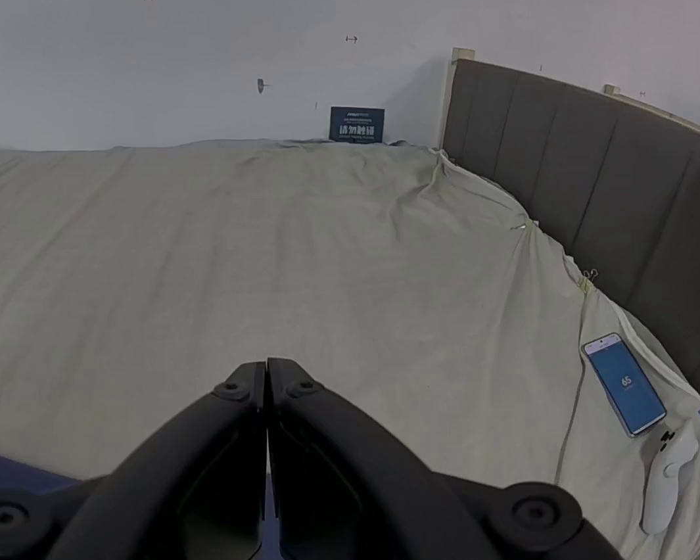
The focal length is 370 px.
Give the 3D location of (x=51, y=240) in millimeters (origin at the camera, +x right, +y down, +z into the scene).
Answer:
(-503, -44, 495)

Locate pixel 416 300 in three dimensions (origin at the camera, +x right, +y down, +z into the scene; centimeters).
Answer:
(9.3, 3.0, 52.5)

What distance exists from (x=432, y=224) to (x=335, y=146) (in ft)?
1.602

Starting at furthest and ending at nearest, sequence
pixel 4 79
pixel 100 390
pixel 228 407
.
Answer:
pixel 4 79
pixel 100 390
pixel 228 407

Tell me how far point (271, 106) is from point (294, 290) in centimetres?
75.6

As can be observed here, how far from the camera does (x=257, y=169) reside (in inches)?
33.11

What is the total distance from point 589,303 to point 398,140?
864mm

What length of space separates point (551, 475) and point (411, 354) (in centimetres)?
21.7

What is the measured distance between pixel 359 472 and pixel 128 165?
0.965 metres

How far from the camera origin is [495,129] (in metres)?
0.829

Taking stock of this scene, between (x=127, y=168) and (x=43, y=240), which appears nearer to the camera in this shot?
(x=43, y=240)

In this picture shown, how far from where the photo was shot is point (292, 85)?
1.000m

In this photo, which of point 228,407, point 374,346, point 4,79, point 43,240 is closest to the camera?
point 228,407

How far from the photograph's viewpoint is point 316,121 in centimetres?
108.5

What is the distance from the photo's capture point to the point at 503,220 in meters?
0.714

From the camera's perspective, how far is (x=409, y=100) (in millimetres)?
1110

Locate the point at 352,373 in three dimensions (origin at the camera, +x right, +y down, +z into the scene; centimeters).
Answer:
(0.5, 10.5, 41.7)

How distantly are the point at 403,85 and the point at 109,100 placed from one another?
3.091 feet

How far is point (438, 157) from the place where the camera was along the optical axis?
956 mm

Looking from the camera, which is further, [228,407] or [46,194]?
[46,194]

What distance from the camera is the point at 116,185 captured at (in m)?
0.700

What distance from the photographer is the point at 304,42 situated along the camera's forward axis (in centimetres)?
93.0

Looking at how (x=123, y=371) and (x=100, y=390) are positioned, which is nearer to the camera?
(x=100, y=390)
